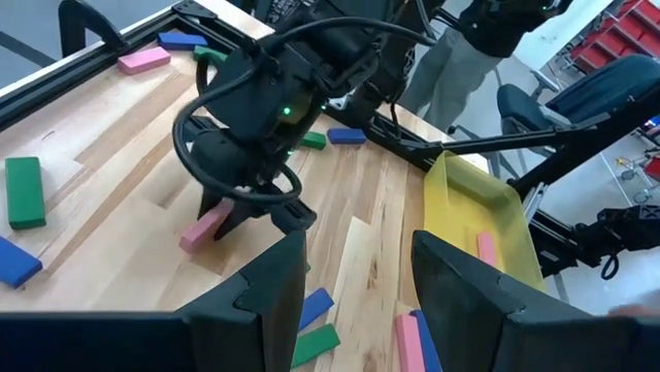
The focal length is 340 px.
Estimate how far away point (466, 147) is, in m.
0.625
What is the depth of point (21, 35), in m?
1.478
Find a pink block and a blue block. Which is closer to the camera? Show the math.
Pink block: pixel (134, 63), depth ≈ 47.6 cm
Blue block: pixel (19, 265), depth ≈ 28.1 cm
Depths: 28.1 < 47.6
Closer: blue block
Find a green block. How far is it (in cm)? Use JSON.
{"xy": [320, 341], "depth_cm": 36.2}
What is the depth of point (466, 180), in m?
0.653
